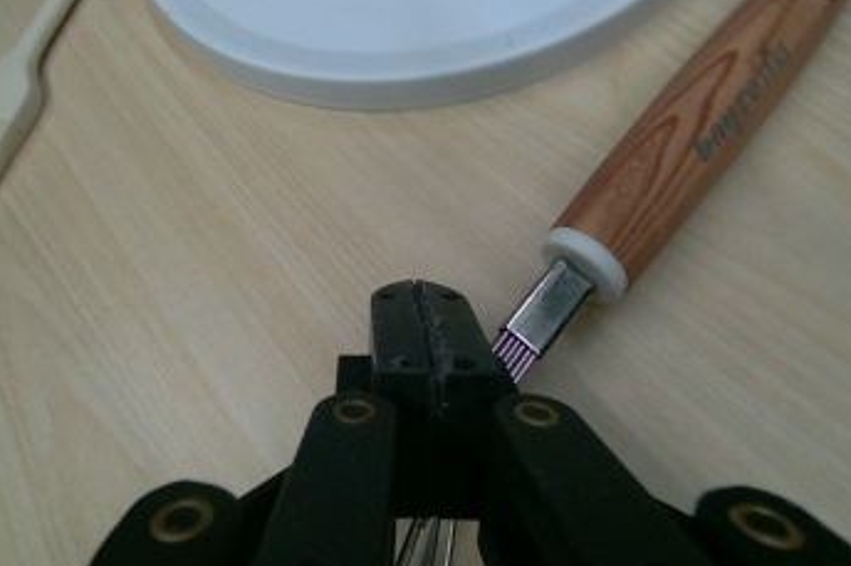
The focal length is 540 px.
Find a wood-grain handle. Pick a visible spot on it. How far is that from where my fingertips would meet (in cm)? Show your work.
Where the fingertips would meet: at (403, 315), depth ~ 11.2 cm
Wood-grain handle: at (684, 142), depth ~ 12.2 cm
Forward = object depth - fingertip depth = 12.2 - 11.2 = 1.0 cm
Right of the fingertips ~ 6.5 cm
Down from the fingertips ~ -3.9 cm
Total distance = sqrt(forward**2 + right**2 + down**2) = sqrt(1.0**2 + 6.5**2 + (-3.9)**2) = 7.6 cm
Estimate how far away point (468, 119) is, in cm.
15.3
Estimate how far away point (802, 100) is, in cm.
13.7
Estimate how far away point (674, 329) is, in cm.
12.3
